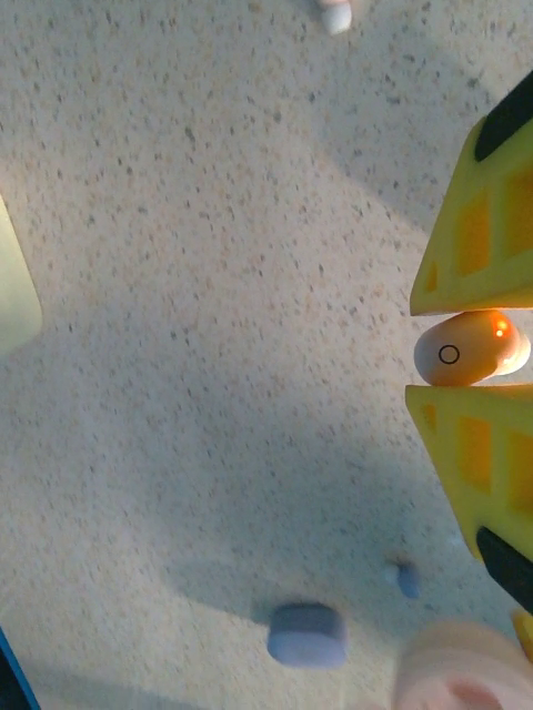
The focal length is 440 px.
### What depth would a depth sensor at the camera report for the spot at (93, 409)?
0.295 meters

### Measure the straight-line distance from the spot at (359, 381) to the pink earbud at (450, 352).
0.157 meters

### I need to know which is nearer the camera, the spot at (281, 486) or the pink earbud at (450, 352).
the pink earbud at (450, 352)

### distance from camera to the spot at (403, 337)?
0.230 meters

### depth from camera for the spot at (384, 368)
0.239 meters

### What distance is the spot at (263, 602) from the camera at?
0.336 meters

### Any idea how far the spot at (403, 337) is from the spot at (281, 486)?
0.128 meters

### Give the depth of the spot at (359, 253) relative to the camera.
0.218 meters

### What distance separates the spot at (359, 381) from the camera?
0.245 meters

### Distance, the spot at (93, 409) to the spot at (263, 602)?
0.198 meters

